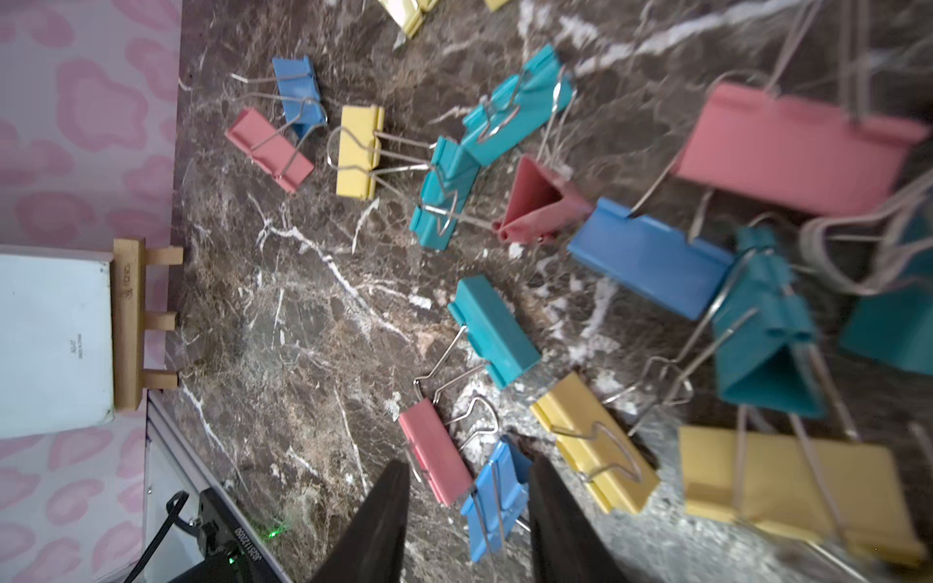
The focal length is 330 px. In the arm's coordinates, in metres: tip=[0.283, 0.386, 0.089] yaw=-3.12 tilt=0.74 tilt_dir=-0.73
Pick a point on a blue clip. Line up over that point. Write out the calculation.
Blue clip: at (496, 499)
Going straight down, the gripper lands at: (544, 413)
Error right in the image ≈ -0.021 m
Error up in the image ≈ -0.041 m
Image right, in the arm's axes = (cos(yaw), sin(yaw)) = (cos(-3.12), sin(-3.12)) = (-1.000, -0.022)
Image up, in the arm's axes = (-sin(yaw), cos(yaw)) = (0.022, -1.000)
Move = error right * image right + error up * image up = -0.021 * (-1.000, -0.022) + (-0.041) * (0.022, -1.000) = (0.020, 0.041) m
New position = tip + move = (0.283, 0.386) + (0.020, 0.041) = (0.303, 0.427) m
Distance to move = sqrt(0.020^2 + 0.041^2) = 0.046 m
Lined up before moving (within 0.02 m)? 0.046 >= 0.02, so no
